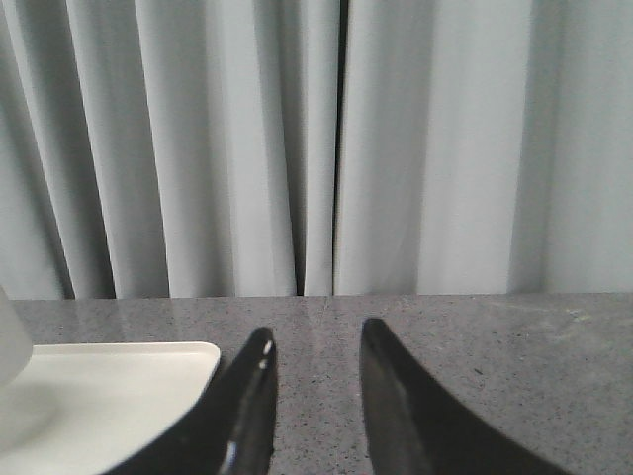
In this image, the depth of point (46, 154) is roughly 66.9 cm.
Looking through the camera, point (108, 60) is about 64.5 cm away.
The camera is separated from point (377, 99) by 61.5 cm.
Measured point to point, point (46, 154) and point (554, 295) are 70.6 cm apart.
Point (554, 295) sits 64.6 cm from the camera.
The camera depth at point (546, 395) is 44.1 cm.
